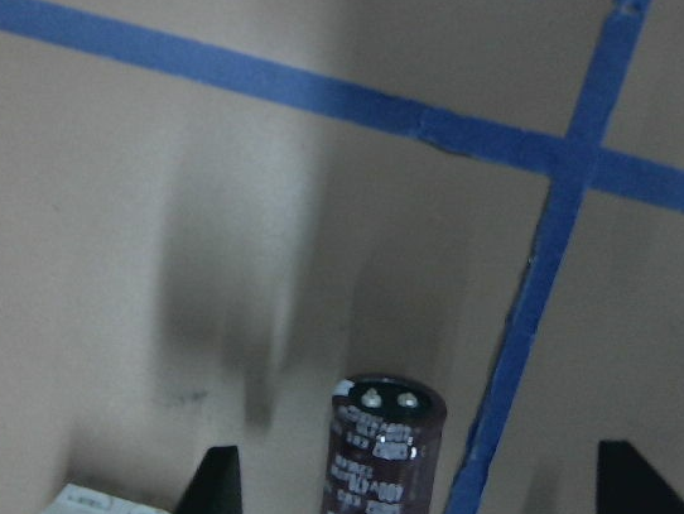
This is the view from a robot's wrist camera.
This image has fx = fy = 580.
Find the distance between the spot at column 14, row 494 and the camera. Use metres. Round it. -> ~0.18 metres.
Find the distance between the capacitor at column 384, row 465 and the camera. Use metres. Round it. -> ~0.14 metres.
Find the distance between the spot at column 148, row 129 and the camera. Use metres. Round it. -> ~0.15 metres.
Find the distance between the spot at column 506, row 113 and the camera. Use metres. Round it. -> ~0.15 metres.
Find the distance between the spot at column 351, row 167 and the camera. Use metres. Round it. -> ~0.16 metres.
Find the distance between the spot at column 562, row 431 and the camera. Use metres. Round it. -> ~0.17 metres.
